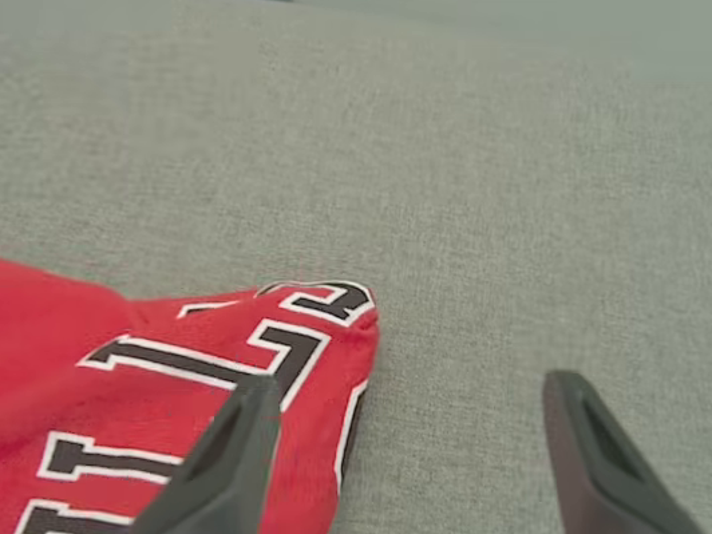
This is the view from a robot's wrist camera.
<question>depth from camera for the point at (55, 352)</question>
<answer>Roughly 19.9 cm</answer>
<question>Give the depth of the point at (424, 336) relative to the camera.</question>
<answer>Roughly 24.1 cm</answer>
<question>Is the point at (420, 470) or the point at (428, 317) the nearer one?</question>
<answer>The point at (420, 470)</answer>
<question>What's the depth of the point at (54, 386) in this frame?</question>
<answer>Roughly 18.9 cm</answer>
